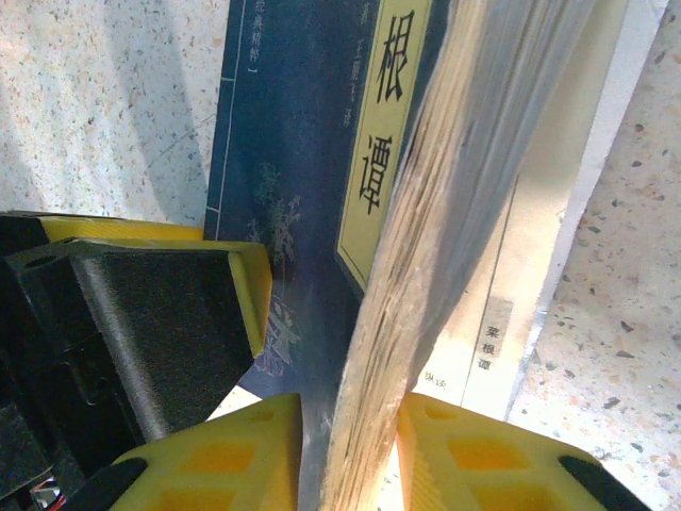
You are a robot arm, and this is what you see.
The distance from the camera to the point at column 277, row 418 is 7.7 cm.
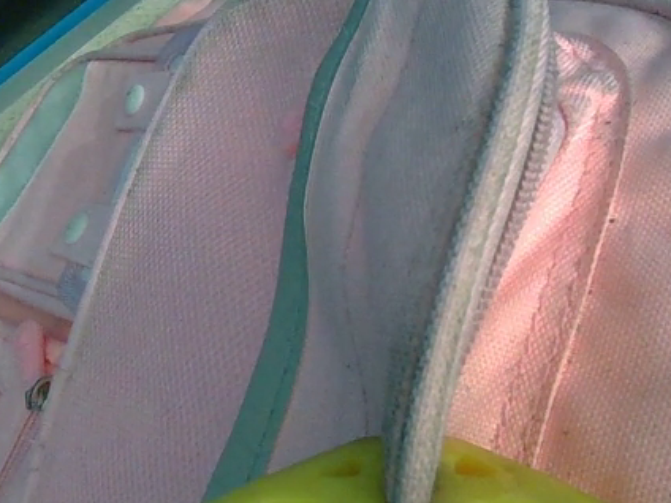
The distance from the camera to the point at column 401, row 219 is 9.5 cm.
